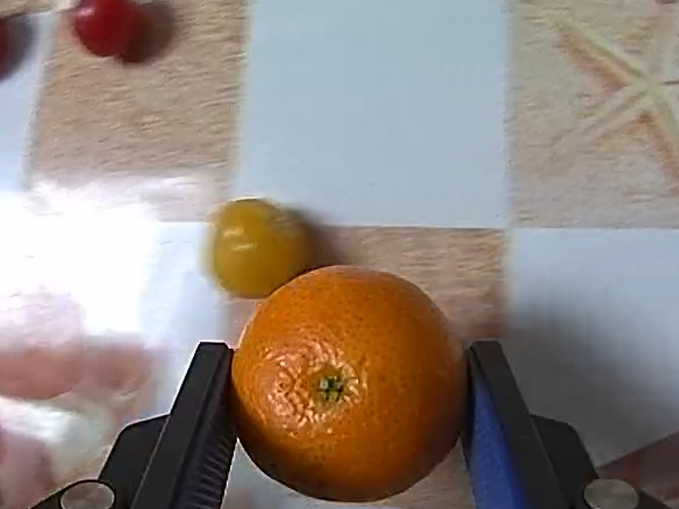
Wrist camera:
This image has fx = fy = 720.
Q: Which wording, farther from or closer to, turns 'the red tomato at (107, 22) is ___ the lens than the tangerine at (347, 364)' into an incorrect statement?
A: closer to
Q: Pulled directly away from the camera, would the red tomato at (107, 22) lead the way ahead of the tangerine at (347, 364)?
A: yes
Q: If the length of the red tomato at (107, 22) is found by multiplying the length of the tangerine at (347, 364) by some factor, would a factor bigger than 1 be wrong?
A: yes
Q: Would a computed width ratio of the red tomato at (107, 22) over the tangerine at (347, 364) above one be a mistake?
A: yes
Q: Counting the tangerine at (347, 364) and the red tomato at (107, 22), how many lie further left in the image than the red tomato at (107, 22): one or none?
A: none
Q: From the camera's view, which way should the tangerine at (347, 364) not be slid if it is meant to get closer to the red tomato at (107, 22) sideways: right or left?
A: right
